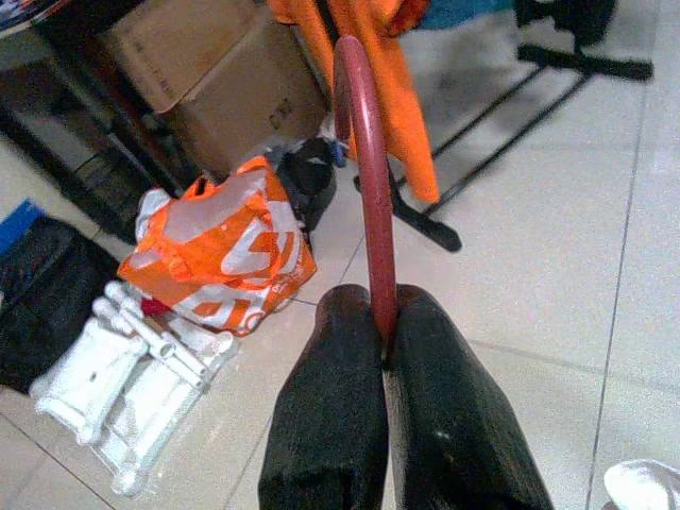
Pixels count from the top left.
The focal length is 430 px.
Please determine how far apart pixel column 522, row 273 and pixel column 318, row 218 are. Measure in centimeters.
52.4
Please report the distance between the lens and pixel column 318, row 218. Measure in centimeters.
113.5
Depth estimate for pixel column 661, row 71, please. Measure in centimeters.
102.9
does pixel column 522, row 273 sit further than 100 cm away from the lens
no
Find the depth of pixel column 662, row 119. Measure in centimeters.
94.0
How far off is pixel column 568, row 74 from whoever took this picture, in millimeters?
1142
